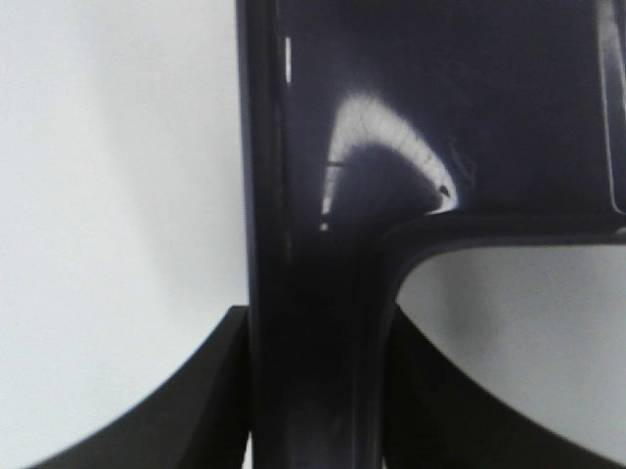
Check whether the distance from the camera to the spot at pixel [221, 211] is below 10 cm.
(A) No
(B) Yes
A
How far does the spot at pixel [239, 444] lie from the point of view of this shot?
(A) 10.1 cm
(B) 15.3 cm
A
How far off is the spot at pixel [140, 217] from whoever took this picture?
(A) 8.6 cm
(B) 18.0 cm
B
How much is the distance from the spot at pixel [441, 300] to the spot at pixel [239, 444]?
(A) 14.4 cm
(B) 8.4 cm
(C) 24.4 cm
B
